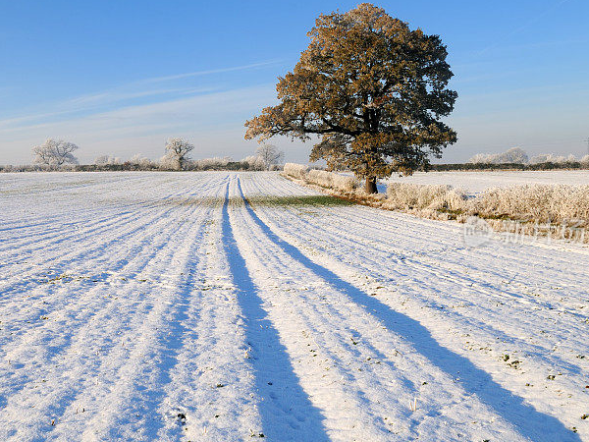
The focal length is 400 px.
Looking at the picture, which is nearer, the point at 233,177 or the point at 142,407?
the point at 142,407

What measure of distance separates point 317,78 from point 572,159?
64.2 meters

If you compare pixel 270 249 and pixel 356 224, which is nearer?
pixel 270 249

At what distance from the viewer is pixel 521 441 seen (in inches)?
112

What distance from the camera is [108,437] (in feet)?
9.25

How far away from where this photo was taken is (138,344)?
4.45 meters

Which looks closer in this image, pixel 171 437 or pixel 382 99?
pixel 171 437

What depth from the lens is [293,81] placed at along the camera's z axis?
73.4 feet

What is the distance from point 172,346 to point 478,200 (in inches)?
606

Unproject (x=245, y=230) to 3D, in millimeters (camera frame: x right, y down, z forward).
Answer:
(-1733, 338, 14191)

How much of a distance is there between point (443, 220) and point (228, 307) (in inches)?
464

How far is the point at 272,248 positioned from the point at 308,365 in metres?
6.77

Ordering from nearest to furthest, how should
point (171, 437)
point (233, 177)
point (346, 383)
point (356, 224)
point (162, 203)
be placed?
1. point (171, 437)
2. point (346, 383)
3. point (356, 224)
4. point (162, 203)
5. point (233, 177)

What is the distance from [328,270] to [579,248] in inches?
258

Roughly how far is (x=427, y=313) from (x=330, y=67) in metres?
20.3

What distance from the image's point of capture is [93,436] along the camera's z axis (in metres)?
2.82

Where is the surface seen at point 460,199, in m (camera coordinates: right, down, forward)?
(7.12, -0.89, 17.23)

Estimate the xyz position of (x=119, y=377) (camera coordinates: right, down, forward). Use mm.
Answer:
(-1643, 1469, 3681)

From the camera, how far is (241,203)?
24772 mm

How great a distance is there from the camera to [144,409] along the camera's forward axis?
321 cm

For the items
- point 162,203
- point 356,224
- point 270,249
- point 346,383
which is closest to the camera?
point 346,383

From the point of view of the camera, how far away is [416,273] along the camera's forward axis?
7.67 m

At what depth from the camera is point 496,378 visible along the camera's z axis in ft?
12.3
